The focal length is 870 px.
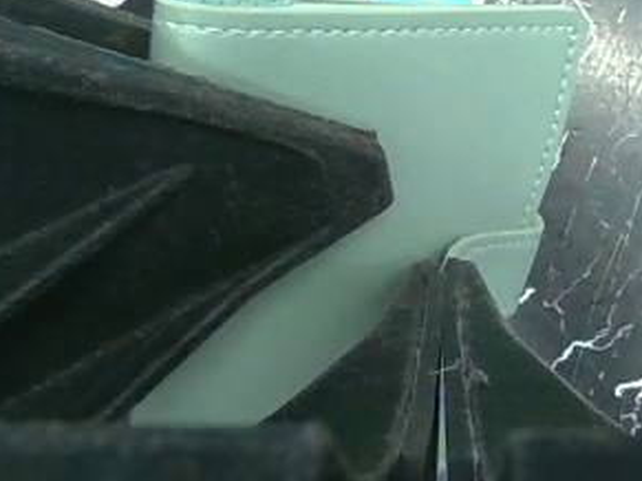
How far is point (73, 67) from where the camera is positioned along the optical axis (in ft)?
0.321

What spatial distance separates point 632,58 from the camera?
331 millimetres

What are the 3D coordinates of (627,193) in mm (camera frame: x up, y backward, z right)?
(19, -337, 124)

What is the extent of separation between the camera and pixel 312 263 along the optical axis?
14.3cm

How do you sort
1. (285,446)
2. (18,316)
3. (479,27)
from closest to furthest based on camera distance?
(285,446), (18,316), (479,27)

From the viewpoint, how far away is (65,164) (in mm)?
108

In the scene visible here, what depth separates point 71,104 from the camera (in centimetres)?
10.4

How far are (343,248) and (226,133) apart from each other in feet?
0.116

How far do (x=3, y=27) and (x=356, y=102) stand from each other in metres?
0.053

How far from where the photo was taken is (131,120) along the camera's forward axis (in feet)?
0.358

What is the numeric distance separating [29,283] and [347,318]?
0.060 metres

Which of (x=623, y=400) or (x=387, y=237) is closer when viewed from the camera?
(x=387, y=237)

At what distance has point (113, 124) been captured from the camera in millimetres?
108

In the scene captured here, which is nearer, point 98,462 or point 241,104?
point 98,462

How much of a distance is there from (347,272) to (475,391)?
0.060 m

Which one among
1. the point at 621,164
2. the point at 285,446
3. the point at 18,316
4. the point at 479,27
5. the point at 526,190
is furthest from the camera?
the point at 621,164

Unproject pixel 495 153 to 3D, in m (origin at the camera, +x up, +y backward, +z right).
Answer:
(0.015, -0.150, 0.031)

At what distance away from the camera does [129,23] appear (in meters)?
0.124

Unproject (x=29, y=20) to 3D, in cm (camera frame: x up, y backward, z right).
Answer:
(2.8, -11.6, -3.7)

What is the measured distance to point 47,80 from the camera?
9.6 centimetres

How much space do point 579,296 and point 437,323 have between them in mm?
249

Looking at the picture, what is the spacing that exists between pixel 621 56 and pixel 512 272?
202 millimetres

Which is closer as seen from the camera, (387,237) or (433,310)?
(433,310)
